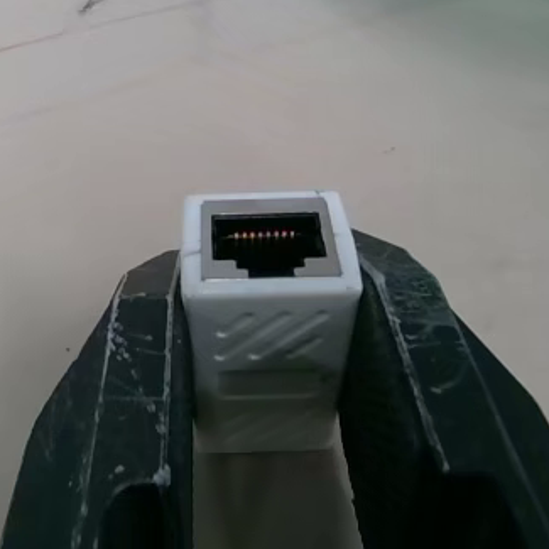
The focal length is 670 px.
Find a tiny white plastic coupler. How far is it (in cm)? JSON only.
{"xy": [266, 316], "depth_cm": 7.6}
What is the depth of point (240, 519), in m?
0.091
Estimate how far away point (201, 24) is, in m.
0.228
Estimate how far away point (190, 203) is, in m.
0.086
